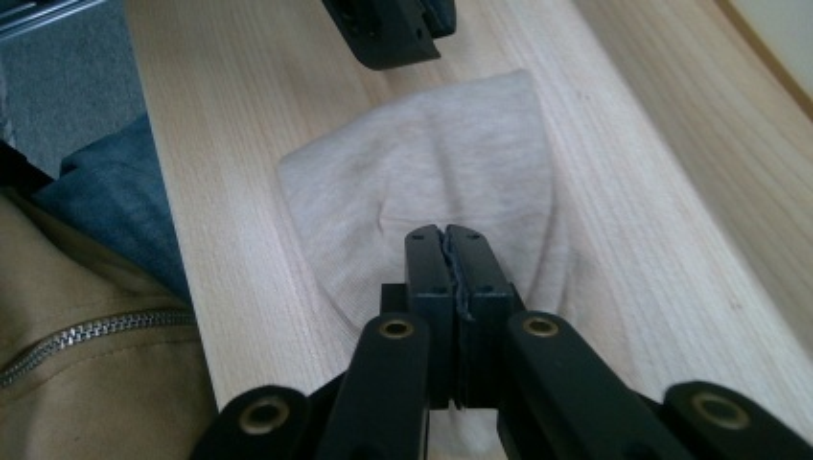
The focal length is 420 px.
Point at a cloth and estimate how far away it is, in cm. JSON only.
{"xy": [438, 160], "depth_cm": 14.6}
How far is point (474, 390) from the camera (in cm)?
7.0
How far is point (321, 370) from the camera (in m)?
0.133
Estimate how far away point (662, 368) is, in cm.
12.2
